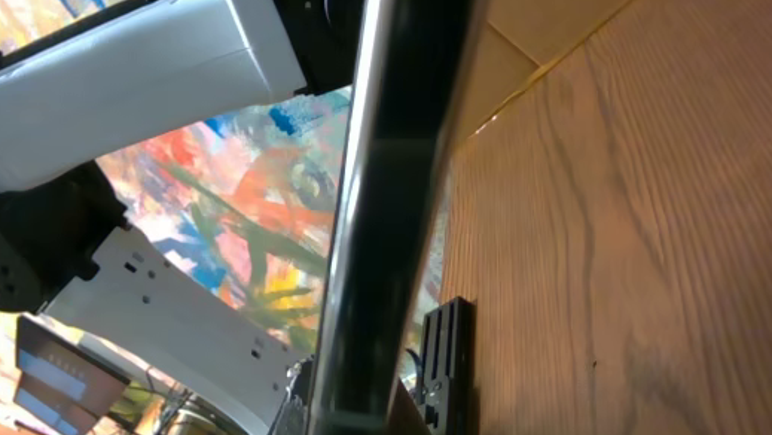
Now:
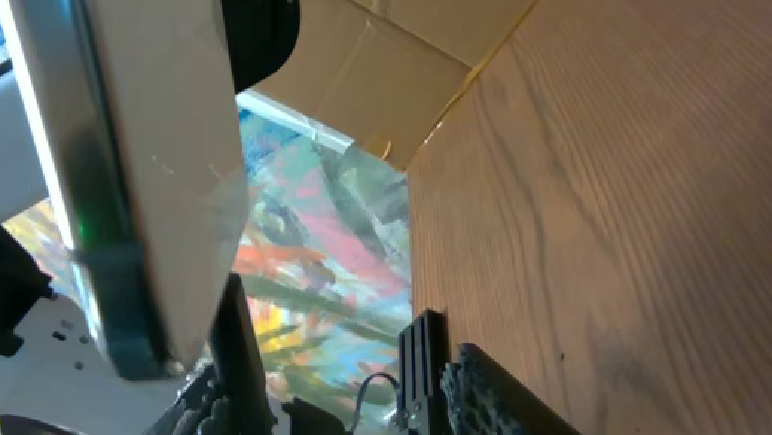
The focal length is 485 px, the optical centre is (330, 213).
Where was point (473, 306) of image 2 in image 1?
[507, 301]
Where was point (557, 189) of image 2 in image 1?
[614, 203]
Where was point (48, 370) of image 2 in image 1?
[121, 292]
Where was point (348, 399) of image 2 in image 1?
hidden
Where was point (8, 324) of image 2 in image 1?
[83, 246]
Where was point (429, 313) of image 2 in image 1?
[459, 301]
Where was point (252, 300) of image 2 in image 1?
[272, 257]
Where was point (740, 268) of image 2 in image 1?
out of view
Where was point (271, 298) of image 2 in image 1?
[292, 259]
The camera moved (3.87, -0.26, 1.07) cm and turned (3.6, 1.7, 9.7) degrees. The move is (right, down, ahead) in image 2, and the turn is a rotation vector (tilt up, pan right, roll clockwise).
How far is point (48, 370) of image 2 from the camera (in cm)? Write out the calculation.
Match in image 1: (121, 292)
Lens distortion: small
Corrected for the turn = (121, 292) rotated by (-3.6, -1.7, -9.7) degrees = (120, 361)
Parallax in x = 120 - 48 = 72 px
Pixels from centre = 120 - 330 = -210 px
Depth = (focal length · move right - pixels from centre · move ahead) / parallax = (485 · 3.87 - (-210) · 1.07) / 72 = (1876.95 - (-224.7)) / 72 = 2101.65 / 72 = 29.2 cm
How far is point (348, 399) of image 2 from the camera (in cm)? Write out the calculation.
Match in image 1: hidden, so can't triangulate
Estimated depth ≈ 143.0 cm
